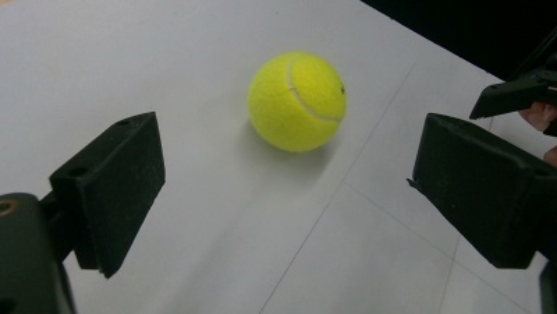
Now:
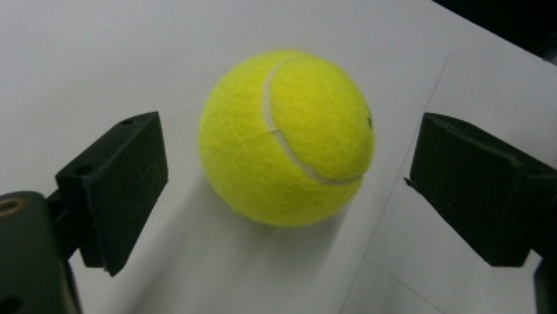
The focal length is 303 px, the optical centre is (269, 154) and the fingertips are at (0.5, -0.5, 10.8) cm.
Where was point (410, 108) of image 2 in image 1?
[380, 98]
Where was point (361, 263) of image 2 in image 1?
[340, 184]
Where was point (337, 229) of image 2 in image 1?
[327, 163]
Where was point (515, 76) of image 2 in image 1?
[463, 81]
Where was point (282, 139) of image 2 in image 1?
[295, 92]
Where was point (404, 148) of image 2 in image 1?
[374, 121]
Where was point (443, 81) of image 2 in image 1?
[407, 82]
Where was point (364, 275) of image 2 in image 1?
[342, 191]
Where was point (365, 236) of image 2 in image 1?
[344, 170]
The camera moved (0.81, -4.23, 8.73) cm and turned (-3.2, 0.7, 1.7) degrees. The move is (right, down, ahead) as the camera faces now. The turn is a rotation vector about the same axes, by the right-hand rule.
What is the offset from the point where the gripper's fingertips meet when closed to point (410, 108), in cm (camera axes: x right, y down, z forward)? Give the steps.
In image 1: (380, 98)
Lens distortion: small
Corrected for the turn = (380, 98) rotated by (3.2, -0.7, -1.7) degrees = (375, 77)
Parallax in x = 375 − 410 = -35 px
Pixels from centre = 375 − 269 = 106 px
Depth = (focal length × move right − pixels from centre × move ahead) ÷ parallax = (303 × 0.81 − 106 × 8.73) ÷ (-35) = (245.43 − 925.38) ÷ (-35) = -679.95 ÷ (-35) = 19.4 cm
Right of the camera = (x − centre x) × depth ÷ focal length = (410 − 269) × 19.4 ÷ 303 = 9.0 cm
Down from the camera = (y − centre y) × depth ÷ focal length = (108 − 154) × 19.4 ÷ 303 = -2.9 cm
From the fingertips = (right, down, depth) − fingertips = (9.0, -2.9, 19.4) − (0.5, -0.5, 10.8) = (8.5, -2.4, 8.6) cm
Is that point where the fingertips would close? no
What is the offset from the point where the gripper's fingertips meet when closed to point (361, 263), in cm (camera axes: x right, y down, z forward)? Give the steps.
In image 1: (340, 184)
Lens distortion: small
Corrected for the turn = (340, 184) rotated by (3.2, -0.7, -1.7) degrees = (336, 165)
Parallax in y = 165 − 263 = -98 px
Pixels from centre = 165 − 154 = 11 px
Depth = (focal length × move down − pixels from centre × move ahead) ÷ parallax = (303 × (-4.23) − 11 × 8.73) ÷ (-98) = (-1281.69 − 96.03) ÷ (-98) = -1377.72 ÷ (-98) = 14.1 cm
Right of the camera = (x − centre x) × depth ÷ focal length = (361 − 269) × 14.1 ÷ 303 = 4.3 cm
Down from the camera = (y − centre y) × depth ÷ focal length = (263 − 154) × 14.1 ÷ 303 = 5.1 cm
From the fingertips = (right, down, depth) − fingertips = (4.3, 5.1, 14.1) − (0.5, -0.5, 10.8) = (3.8, 5.6, 3.3) cm
Is that point where the fingertips would close? no
